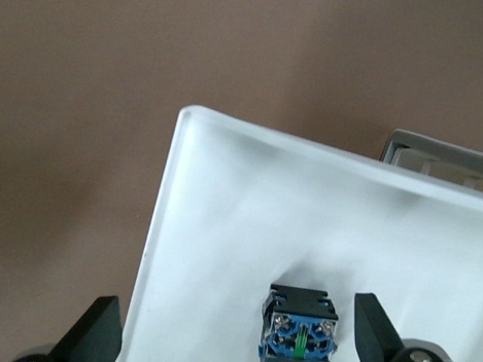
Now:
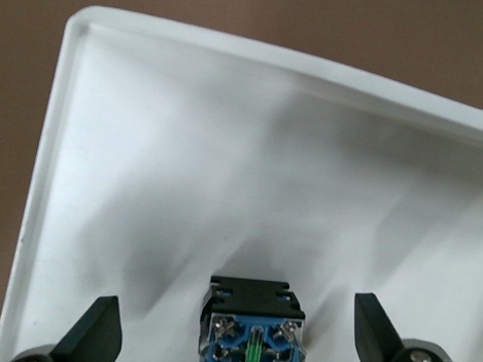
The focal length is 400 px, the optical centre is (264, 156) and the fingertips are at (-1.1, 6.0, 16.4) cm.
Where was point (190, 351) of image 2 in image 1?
[255, 337]
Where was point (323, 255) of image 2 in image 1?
[355, 273]
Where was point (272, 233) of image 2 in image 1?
[317, 256]
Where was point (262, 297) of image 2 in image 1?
[307, 302]
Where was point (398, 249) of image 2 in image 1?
[415, 268]
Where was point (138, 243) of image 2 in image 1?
[220, 259]
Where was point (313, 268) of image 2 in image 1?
[347, 282]
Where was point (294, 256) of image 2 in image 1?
[332, 273]
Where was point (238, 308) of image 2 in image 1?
[291, 309]
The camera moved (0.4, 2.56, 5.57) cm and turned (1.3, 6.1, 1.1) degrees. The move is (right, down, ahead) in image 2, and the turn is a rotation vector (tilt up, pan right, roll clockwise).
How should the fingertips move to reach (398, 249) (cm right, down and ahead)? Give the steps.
In image 1: (415, 268)
Lens distortion: small
Without the rotation = (415, 268) rotated by (-1.3, -6.1, -1.1) degrees = (371, 271)
Disparity in x = 371 - 398 = -27 px
Pixels from centre = 371 - 264 = 107 px
Depth = (focal length * move right - pixels from centre * move ahead) / disparity = (400 * 0.4 - 107 * 5.57) / (-27) = (160 - 595.99) / (-27) = -435.99 / (-27) = 16.1 cm
Right of the camera = (x - centre x) * depth / focal length = (398 - 264) * 16.1 / 400 = 5.4 cm
Down from the camera = (y - centre y) * depth / focal length = (249 - 156) * 16.1 / 400 = 3.7 cm
From the fingertips = (right, down, depth) - fingertips = (5.4, 3.7, 16.1) - (-1.1, 6.0, 16.4) = (6.5, -2.3, -0.3) cm
Would the fingertips close on that exact spot? no
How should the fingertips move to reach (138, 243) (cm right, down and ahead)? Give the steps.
In image 1: (220, 259)
Lens distortion: small
Without the rotation = (220, 259) rotated by (-1.3, -6.1, -1.1) degrees = (178, 272)
Disparity in x = 178 - 138 = 40 px
Pixels from centre = 178 - 264 = -86 px
Depth = (focal length * move right - pixels from centre * move ahead) / disparity = (400 * 0.4 - (-86) * 5.57) / 40 = (160 - (-479.02)) / 40 = 639.02 / 40 = 16.0 cm
Right of the camera = (x - centre x) * depth / focal length = (138 - 264) * 16.0 / 400 = -5.0 cm
Down from the camera = (y - centre y) * depth / focal length = (243 - 156) * 16.0 / 400 = 3.5 cm
From the fingertips = (right, down, depth) - fingertips = (-5.0, 3.5, 16.0) - (-1.1, 6.0, 16.4) = (-3.9, -2.5, -0.4) cm
Would the fingertips close on that exact spot? no
